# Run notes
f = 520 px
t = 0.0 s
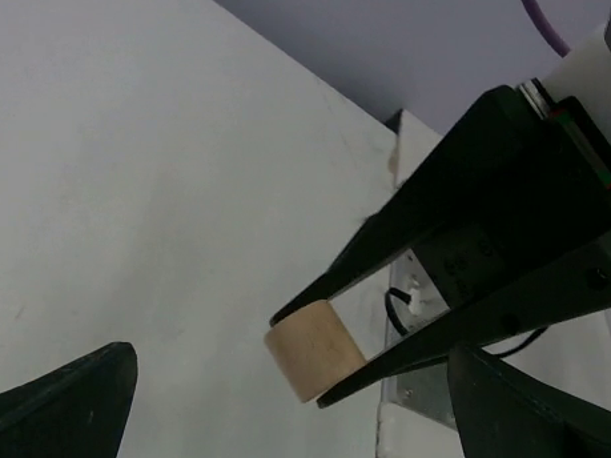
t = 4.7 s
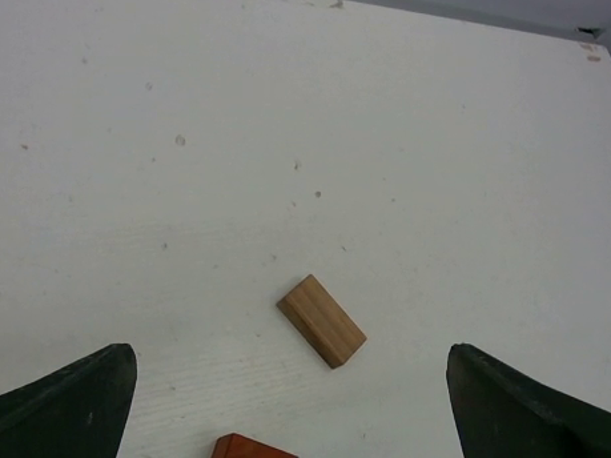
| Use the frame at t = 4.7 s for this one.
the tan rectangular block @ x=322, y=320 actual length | 6.1 centimetres |
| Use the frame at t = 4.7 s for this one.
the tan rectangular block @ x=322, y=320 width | 3.2 centimetres |
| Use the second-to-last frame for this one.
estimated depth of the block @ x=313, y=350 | 20.4 centimetres |
